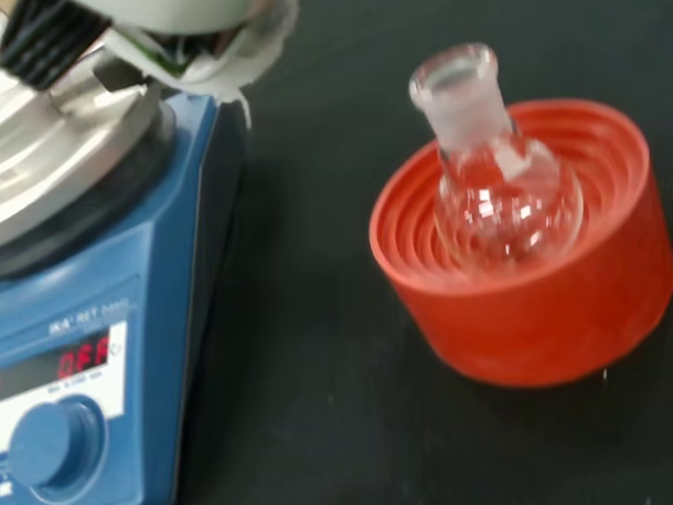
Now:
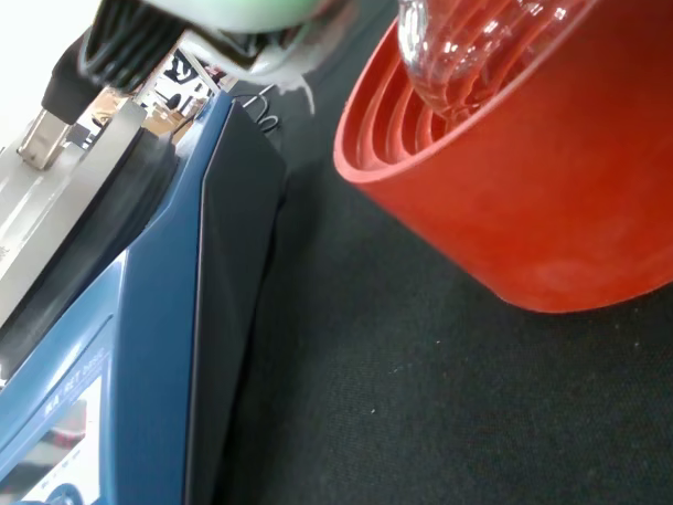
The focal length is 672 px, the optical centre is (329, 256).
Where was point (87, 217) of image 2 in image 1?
[106, 173]
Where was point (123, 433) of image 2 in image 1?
[147, 372]
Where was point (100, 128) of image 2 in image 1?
[131, 99]
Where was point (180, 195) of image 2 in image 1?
[185, 176]
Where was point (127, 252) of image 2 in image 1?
[151, 225]
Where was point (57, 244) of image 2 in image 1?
[79, 191]
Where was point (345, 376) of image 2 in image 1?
[308, 366]
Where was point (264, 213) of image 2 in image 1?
[228, 195]
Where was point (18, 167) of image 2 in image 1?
[44, 105]
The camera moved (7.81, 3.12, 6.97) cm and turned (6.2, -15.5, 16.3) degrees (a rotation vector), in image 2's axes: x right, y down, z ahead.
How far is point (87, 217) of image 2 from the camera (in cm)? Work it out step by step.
In image 1: (106, 173)
Lens distortion: small
With the camera's turn undone = (106, 173) rotated by (-6.2, 15.5, -16.3) degrees = (290, 285)
Shift in x = 290 - 87 = 203 px
Pixels from centre = 290 - 329 = -39 px
Depth = (focal length * move right - pixels from centre * move ahead) / shift = (672 * 7.81 - (-39) * 6.97) / 203 = (5248.32 - (-271.83)) / 203 = 5520.15 / 203 = 27.2 cm
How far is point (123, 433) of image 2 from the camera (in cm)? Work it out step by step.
In image 1: (147, 372)
Lens distortion: small
With the camera's turn undone = (147, 372) rotated by (-6.2, 15.5, -16.3) degrees = (378, 465)
Shift in x = 378 - 123 = 255 px
Pixels from centre = 378 - 329 = 49 px
Depth = (focal length * move right - pixels from centre * move ahead) / shift = (672 * 7.81 - 49 * 6.97) / 255 = (5248.32 - 341.53) / 255 = 4906.79 / 255 = 19.2 cm
